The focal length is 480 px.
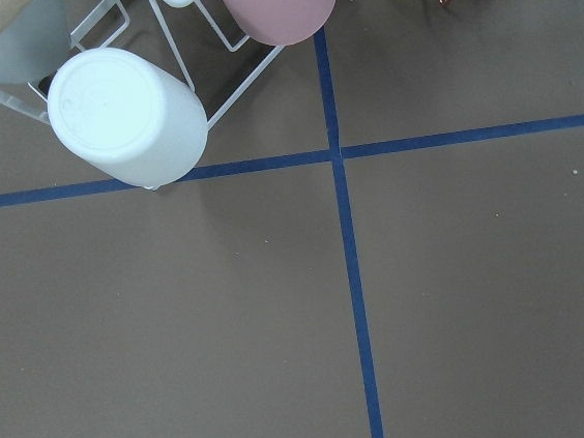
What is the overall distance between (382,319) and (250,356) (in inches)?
4.44

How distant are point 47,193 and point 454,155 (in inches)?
13.20

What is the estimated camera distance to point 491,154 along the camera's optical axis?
0.40m

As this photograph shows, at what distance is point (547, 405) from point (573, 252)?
0.425 feet

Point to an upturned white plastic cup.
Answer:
(127, 118)

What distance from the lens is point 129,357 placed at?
0.40 m

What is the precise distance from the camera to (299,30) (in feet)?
1.07

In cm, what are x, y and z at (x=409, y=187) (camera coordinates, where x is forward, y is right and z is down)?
(39.7, 9.8, -2.6)

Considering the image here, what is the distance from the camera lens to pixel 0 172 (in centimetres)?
39.7

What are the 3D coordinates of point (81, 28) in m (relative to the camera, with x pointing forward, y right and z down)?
(0.391, -0.170, -0.154)

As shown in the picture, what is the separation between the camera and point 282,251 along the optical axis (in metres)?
0.40

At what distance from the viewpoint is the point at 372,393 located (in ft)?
1.30

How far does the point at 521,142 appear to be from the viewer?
0.40 meters

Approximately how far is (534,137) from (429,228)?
0.12 meters

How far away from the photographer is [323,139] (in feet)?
1.30
